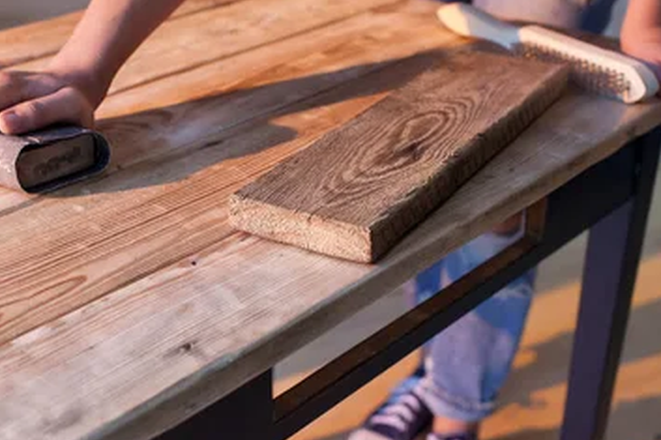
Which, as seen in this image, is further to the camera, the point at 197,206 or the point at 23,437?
the point at 197,206

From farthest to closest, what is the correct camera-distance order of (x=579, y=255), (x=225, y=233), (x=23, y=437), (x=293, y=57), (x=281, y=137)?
1. (x=579, y=255)
2. (x=293, y=57)
3. (x=281, y=137)
4. (x=225, y=233)
5. (x=23, y=437)

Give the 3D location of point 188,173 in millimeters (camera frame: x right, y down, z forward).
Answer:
(-114, -38, 840)

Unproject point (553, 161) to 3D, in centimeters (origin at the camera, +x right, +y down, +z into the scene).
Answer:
(18, -5, 87)

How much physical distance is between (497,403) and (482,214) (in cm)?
98

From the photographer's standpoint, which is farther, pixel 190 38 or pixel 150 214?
pixel 190 38

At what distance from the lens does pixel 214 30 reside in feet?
3.89

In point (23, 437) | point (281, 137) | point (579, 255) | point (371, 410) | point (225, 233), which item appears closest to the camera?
point (23, 437)

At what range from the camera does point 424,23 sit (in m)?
1.20

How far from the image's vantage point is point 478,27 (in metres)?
1.13

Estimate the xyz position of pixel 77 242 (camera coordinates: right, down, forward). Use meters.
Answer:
(-0.18, 0.02, 0.73)

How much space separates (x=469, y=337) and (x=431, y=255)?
745 mm

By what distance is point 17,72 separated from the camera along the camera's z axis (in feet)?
2.89

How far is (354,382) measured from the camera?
81 centimetres

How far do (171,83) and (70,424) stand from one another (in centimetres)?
55

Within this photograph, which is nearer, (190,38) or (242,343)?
(242,343)

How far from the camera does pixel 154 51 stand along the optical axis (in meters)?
1.12

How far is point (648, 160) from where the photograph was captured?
1.07 m

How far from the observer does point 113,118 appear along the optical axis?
950 millimetres

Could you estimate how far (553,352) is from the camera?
187cm

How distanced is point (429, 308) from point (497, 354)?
1.98 ft

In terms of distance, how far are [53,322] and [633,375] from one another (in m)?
1.39

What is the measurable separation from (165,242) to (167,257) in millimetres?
23
